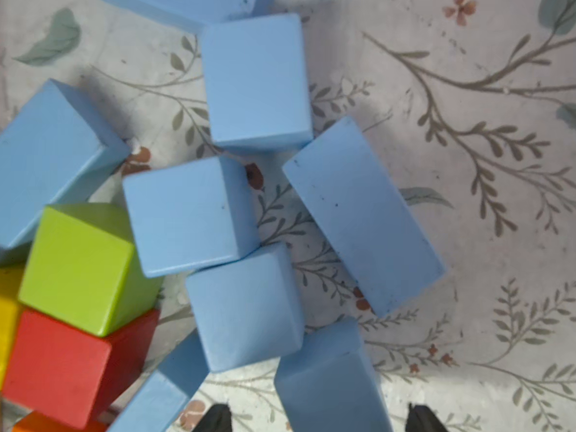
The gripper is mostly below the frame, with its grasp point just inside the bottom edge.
Input: In this wrist-cam shot, is the red cube located at (67,362) on the left or the right side of the fingers?
Output: Left
Input: How far are the gripper fingertips from the green cube located at (83,266)? Round it. Don't use digits.
Output: Nine centimetres
Input: the depth at the red cube located at (67,362)? Round it. Don't use digits.
Output: Ten centimetres
